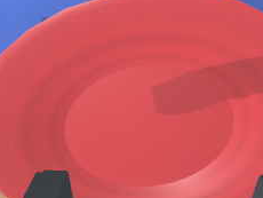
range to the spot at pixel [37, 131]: 121 mm
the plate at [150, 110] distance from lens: 123 mm
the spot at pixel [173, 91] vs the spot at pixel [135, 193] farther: the spot at pixel [135, 193]
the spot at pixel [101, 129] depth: 130 mm
